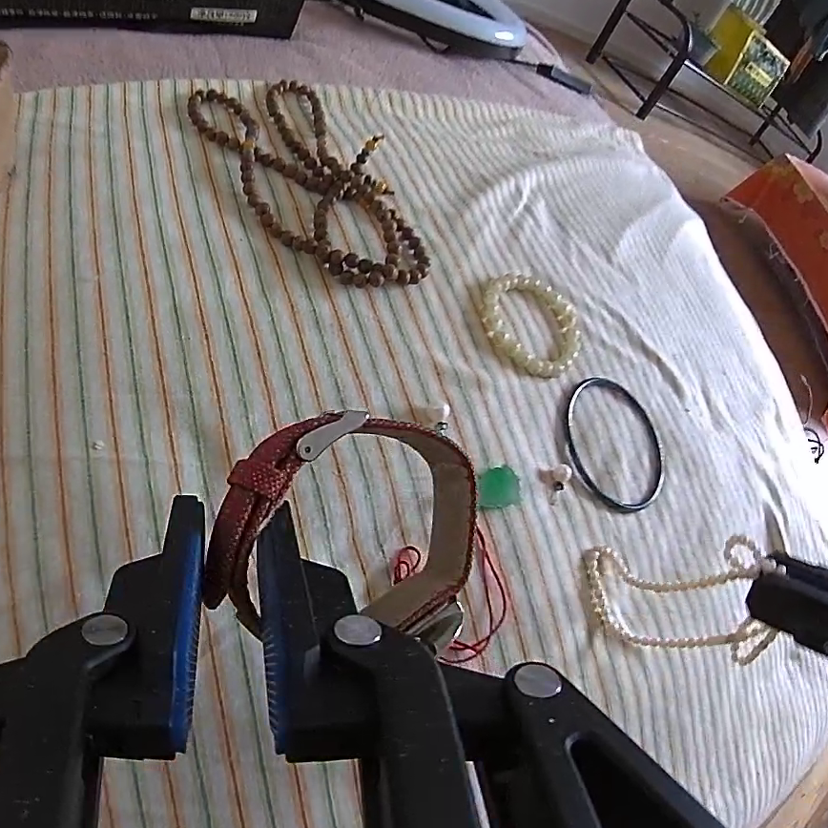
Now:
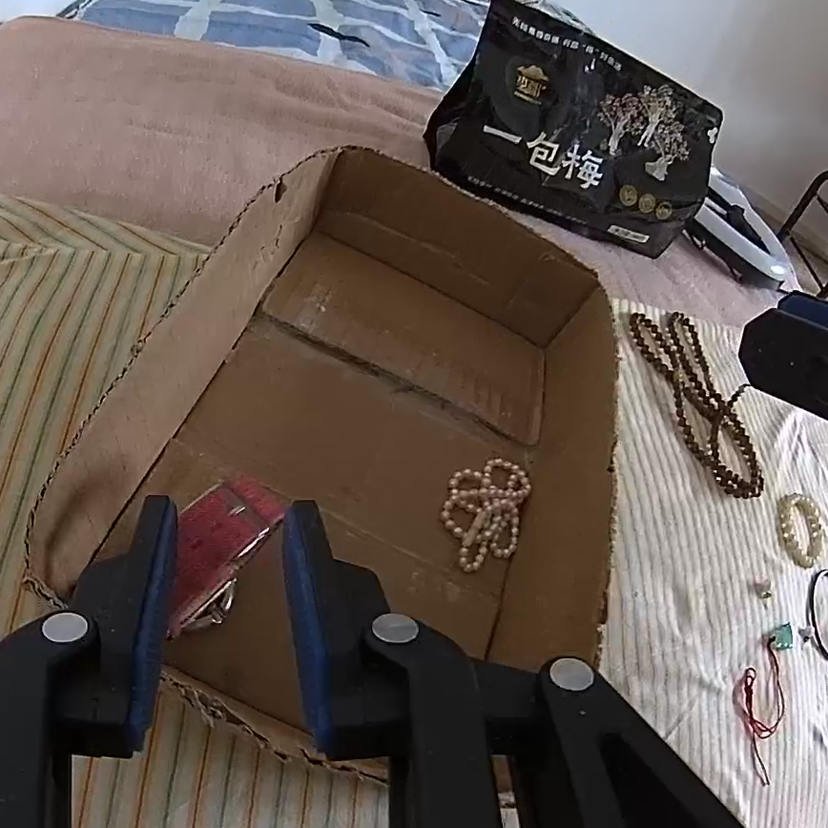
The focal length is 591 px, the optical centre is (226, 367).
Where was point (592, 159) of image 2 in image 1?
out of view
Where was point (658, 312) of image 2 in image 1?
[249, 85]
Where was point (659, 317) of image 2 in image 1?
[249, 90]
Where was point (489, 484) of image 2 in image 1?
out of view
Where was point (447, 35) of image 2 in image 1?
out of view
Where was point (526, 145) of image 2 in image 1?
out of view
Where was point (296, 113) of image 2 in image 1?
out of view
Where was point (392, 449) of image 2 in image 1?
out of view
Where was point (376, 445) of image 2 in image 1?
out of view
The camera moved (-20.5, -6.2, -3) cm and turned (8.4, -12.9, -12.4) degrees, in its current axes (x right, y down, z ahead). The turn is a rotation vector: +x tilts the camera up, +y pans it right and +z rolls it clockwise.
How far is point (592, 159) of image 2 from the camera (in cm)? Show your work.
In image 1: out of view, so can't triangulate
Depth: about 36.2 cm
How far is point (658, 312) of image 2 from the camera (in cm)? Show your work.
In image 1: (249, 85)
Lens distortion: too large to triangulate
Depth: about 35.0 cm
